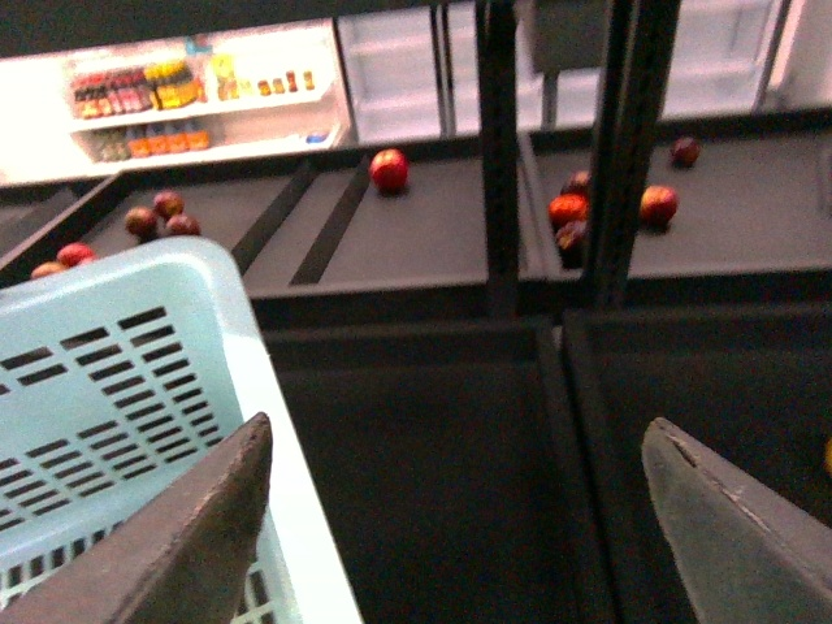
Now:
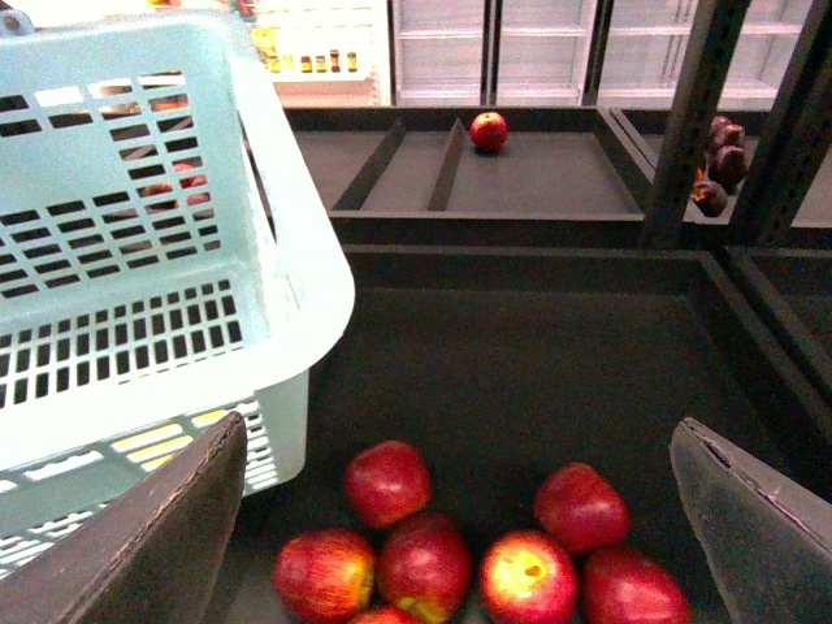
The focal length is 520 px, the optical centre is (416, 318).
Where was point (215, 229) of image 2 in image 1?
[215, 428]
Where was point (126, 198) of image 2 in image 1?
[115, 425]
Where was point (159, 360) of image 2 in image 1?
hidden
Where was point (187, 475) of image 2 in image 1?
on the gripper
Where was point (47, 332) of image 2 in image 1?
[41, 561]
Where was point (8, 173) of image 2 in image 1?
out of view
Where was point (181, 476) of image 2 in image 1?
on the gripper
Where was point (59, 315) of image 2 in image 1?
[53, 540]
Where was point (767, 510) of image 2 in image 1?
on the gripper
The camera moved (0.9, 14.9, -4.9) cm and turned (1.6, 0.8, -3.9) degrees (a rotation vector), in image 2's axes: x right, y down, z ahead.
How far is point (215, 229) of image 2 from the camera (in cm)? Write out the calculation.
Match in image 1: (215, 428)
Lens distortion: small
With the camera's turn undone = (215, 428) rotated by (-1.6, -0.8, 3.9) degrees = (198, 430)
Disparity in y = 430 − 229 = 201 px
Pixels from centre = 430 − 318 = 112 px
Depth = (focal length × move down − pixels from centre × move ahead) / disparity = (520 × 14.9 − 112 × (-4.9)) / 201 = (7748 − (-548.8)) / 201 = 8296.8 / 201 = 41.3 cm
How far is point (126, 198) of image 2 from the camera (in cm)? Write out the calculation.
Match in image 1: (115, 425)
Lens distortion: small
With the camera's turn undone = (115, 425) rotated by (-1.6, -0.8, 3.9) degrees = (96, 420)
Disparity in y = 420 − 198 = 222 px
Pixels from centre = 420 − 318 = 102 px
Depth = (focal length × move down − pixels from centre × move ahead) / disparity = (520 × 14.9 − 102 × (-4.9)) / 222 = (7748 − (-499.8)) / 222 = 8247.8 / 222 = 37.2 cm
